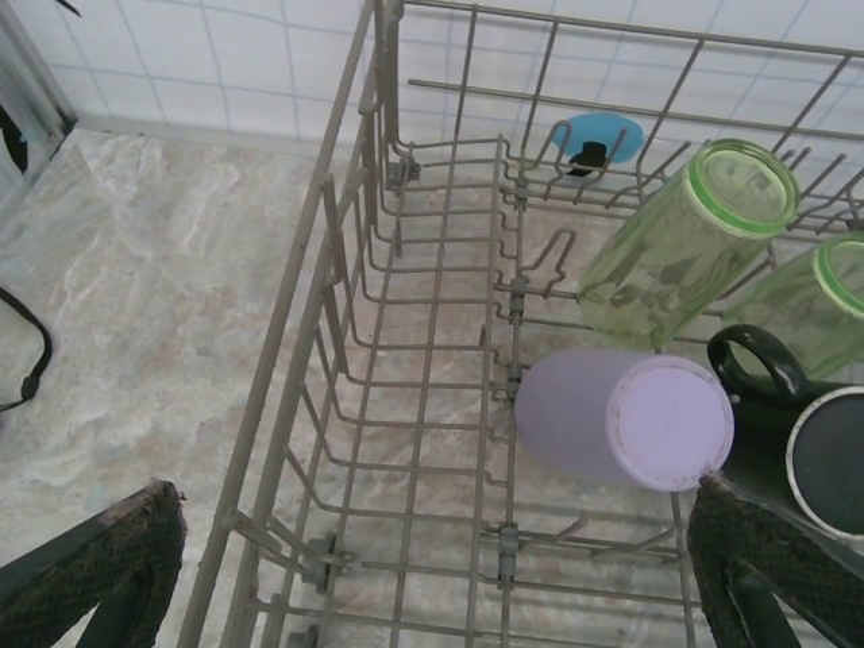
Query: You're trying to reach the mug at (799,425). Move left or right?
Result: For the mug at (799,425), it's right.
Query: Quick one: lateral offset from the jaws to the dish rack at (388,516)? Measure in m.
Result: Something like 0.03 m to the left.
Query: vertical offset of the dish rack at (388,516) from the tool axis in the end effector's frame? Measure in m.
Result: Move the gripper 0.20 m down.
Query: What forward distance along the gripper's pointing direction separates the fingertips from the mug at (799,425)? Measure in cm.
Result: 15 cm along the approach axis.
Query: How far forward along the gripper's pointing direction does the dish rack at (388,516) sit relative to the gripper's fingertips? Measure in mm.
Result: That'd be 183 mm.
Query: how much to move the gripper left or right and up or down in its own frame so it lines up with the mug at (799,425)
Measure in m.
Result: It's 0.19 m to the right and 0.10 m down in the gripper's frame.
